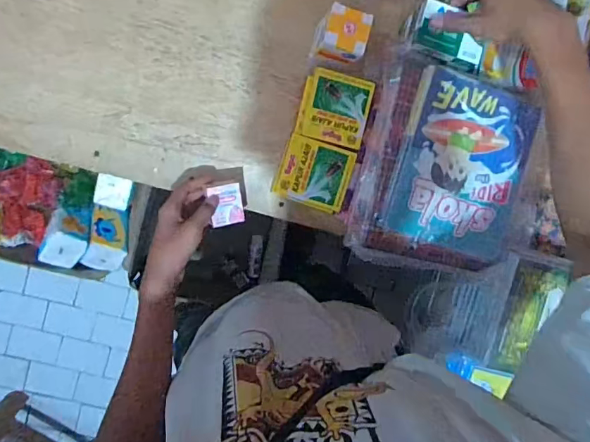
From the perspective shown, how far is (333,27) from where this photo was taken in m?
0.589

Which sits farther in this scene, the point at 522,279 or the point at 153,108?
the point at 153,108

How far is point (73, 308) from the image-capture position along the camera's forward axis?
1.450 metres

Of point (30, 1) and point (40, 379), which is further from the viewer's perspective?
point (40, 379)

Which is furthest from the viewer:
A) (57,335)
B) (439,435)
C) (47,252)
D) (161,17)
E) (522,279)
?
(57,335)

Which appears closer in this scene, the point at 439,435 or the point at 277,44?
the point at 439,435

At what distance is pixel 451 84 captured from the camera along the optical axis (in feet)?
1.940

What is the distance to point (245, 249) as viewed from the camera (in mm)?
1433

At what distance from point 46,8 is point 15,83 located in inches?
4.32

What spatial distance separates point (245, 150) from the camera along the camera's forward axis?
691mm

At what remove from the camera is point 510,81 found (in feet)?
2.126

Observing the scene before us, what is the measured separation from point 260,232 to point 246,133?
0.775 meters

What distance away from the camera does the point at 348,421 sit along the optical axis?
1.121 feet

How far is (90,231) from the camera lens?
3.768 feet

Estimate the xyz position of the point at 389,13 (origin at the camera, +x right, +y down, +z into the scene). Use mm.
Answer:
(138, -303, 690)

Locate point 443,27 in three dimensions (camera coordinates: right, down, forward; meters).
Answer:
(0.184, -0.239, 0.583)

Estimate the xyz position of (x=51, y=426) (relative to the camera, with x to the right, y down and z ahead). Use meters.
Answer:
(-0.751, 0.632, 1.456)

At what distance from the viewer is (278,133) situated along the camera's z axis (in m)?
0.694

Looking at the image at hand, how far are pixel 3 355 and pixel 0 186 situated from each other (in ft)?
2.085

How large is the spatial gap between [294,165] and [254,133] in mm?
89

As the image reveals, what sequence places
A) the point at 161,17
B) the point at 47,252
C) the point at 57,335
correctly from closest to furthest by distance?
the point at 161,17
the point at 47,252
the point at 57,335

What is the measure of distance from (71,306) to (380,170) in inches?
47.06

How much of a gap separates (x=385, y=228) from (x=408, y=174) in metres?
0.074
